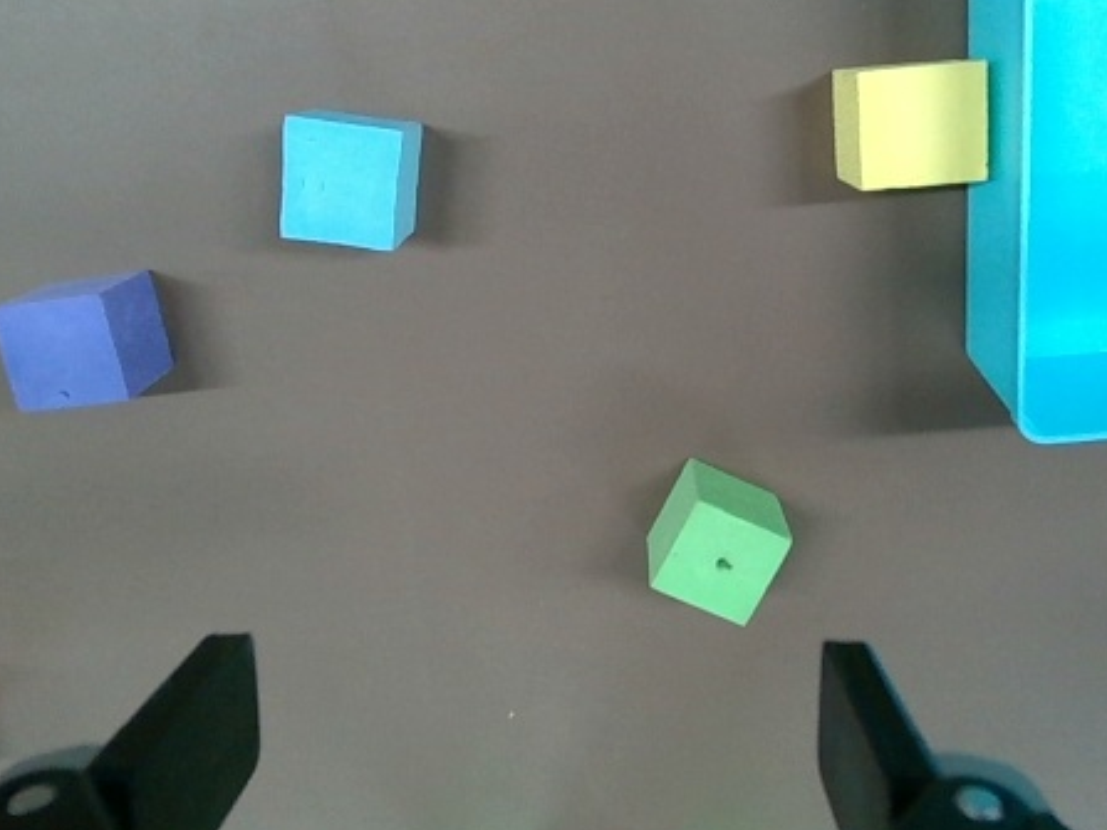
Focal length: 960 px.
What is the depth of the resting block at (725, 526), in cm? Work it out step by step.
Actual size: about 7.6 cm
Endpoints: (688, 602), (747, 484)
Apparent size = sqrt((747 - 688)^2 + (602 - 484)^2) = 132 px
Distance = focal length * actual size / apparent size = 960 * 7.6 / 132 = 55.3 cm
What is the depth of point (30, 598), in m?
0.612
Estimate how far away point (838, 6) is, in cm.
51.8
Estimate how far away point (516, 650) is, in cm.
62.0
